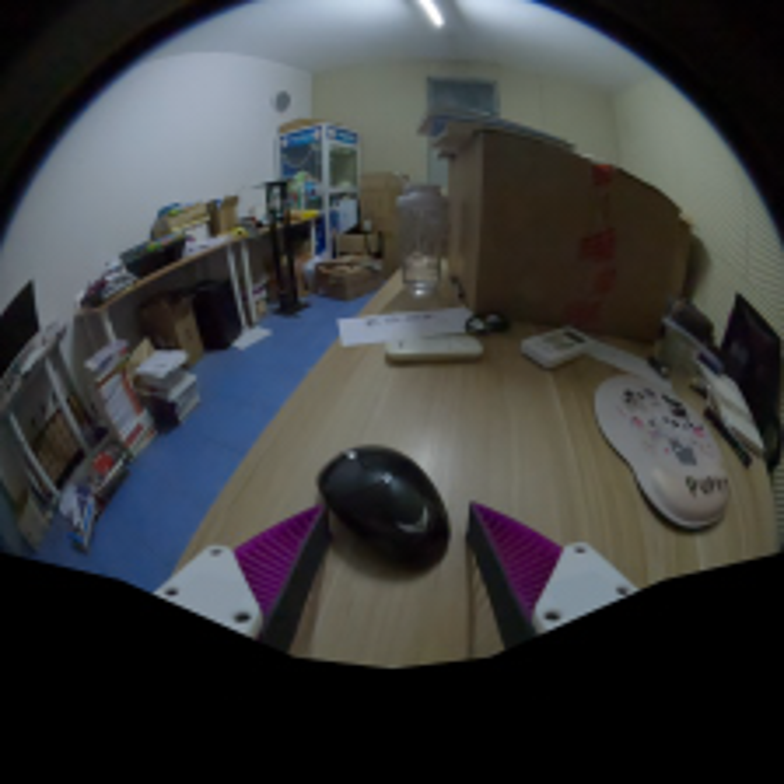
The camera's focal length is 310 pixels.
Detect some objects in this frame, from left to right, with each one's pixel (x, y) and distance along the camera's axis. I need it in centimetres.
brown cardboard box: [169, 323], 152.6 cm
white electronic device: [211, 586], 7.1 cm
brown cardboard box: [222, 218], 182.2 cm
brown cardboard box: [344, 243], 283.2 cm
brown cardboard box: [348, 278], 241.3 cm
brown cardboard box: [379, 190], 269.0 cm
black computer mouse: [386, 498], 18.2 cm
white paper sheet: [390, 327], 45.1 cm
white electronic device: [411, 348], 37.5 cm
clear plastic jar: [421, 208], 46.8 cm
brown cardboard box: [540, 232], 37.7 cm
white electronic device: [554, 348], 36.9 cm

